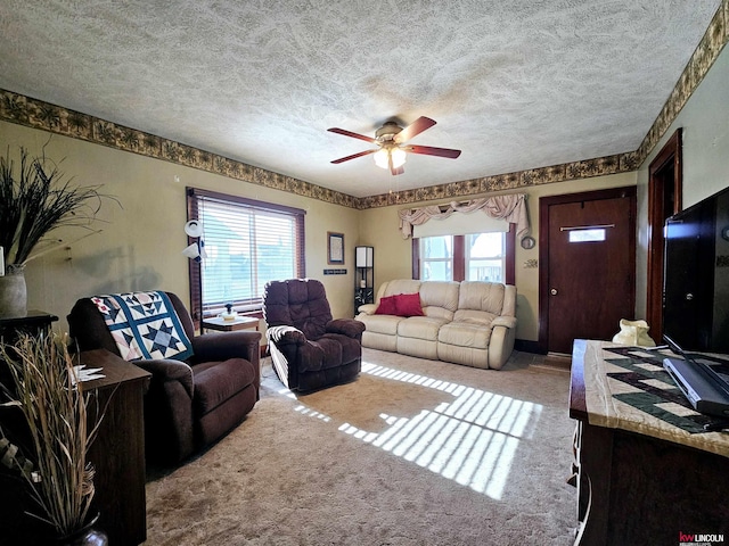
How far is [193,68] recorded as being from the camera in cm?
187

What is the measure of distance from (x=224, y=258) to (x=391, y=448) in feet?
8.96

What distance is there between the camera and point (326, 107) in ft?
7.67

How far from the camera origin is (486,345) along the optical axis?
3.50 meters

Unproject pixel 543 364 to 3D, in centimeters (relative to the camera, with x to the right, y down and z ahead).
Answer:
(218, 111, 366)

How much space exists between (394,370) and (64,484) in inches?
114

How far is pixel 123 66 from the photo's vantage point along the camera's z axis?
184cm

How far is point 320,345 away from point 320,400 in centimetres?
50

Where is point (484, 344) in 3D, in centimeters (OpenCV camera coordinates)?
(140, 83, 350)

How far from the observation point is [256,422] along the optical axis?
2.32m

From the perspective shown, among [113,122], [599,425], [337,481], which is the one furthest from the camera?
[113,122]

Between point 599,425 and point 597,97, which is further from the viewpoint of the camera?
point 597,97

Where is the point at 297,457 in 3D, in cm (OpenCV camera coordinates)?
(-42, 116, 189)

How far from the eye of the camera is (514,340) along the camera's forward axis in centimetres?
412

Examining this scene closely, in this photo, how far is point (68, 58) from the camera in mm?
1769

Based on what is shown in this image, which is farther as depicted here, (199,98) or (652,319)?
(652,319)

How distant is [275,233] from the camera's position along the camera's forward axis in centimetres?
412

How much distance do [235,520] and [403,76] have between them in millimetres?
2654

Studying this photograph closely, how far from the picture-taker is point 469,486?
1642 millimetres

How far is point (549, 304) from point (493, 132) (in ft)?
7.95

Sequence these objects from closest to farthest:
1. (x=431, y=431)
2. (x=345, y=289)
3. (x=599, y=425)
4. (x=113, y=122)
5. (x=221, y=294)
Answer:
1. (x=599, y=425)
2. (x=431, y=431)
3. (x=113, y=122)
4. (x=221, y=294)
5. (x=345, y=289)

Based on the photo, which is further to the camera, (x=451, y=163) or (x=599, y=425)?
(x=451, y=163)

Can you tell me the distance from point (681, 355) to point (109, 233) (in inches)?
155
